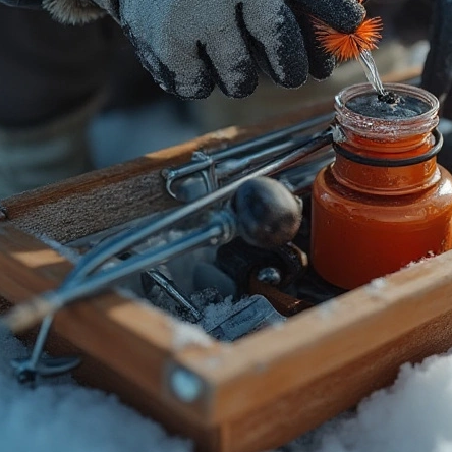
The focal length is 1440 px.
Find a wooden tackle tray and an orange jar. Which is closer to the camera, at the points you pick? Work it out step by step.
Wooden tackle tray: at (352, 320), depth ≈ 64.8 cm
Orange jar: at (382, 188), depth ≈ 74.9 cm
Depths: 64.8 < 74.9
Closer to the camera: wooden tackle tray
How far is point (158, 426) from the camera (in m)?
0.671
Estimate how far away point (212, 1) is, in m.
0.733
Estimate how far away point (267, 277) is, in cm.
77.4
